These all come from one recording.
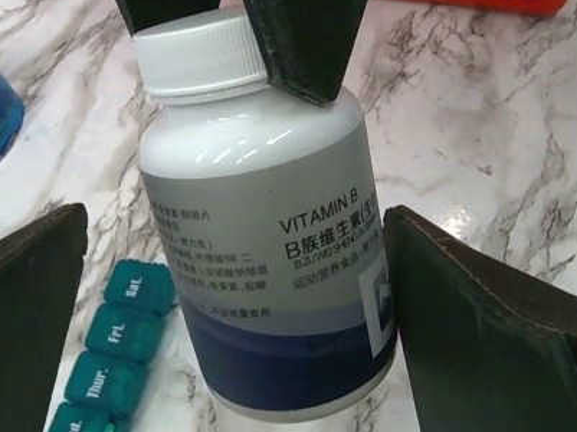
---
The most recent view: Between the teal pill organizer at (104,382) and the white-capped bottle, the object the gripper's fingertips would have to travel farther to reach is the teal pill organizer.
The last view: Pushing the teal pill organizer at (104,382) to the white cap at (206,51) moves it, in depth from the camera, closer
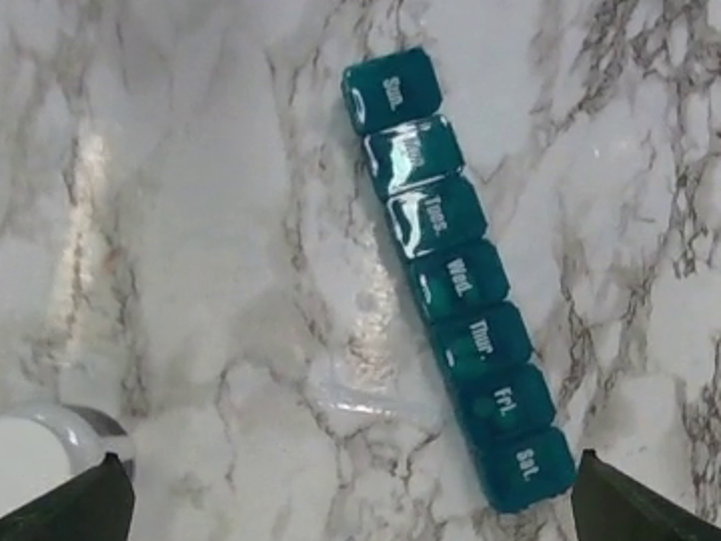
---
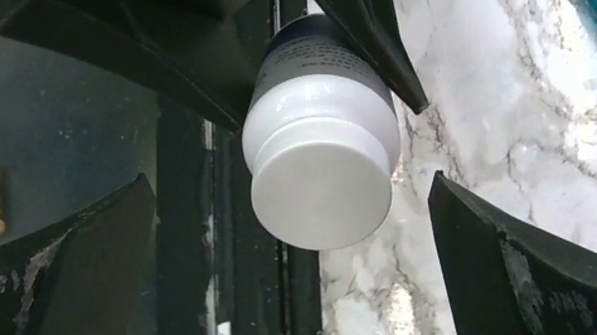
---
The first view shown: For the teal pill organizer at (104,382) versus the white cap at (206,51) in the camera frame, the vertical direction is down.
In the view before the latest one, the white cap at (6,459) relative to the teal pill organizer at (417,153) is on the left.
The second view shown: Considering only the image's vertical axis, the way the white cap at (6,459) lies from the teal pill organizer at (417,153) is down.
